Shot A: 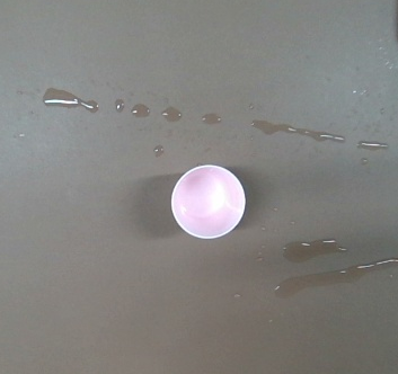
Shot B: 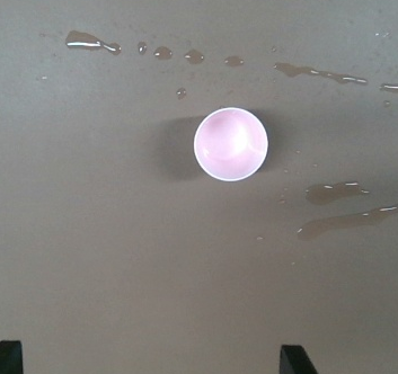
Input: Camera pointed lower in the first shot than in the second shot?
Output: no
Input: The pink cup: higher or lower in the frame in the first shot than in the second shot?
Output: lower
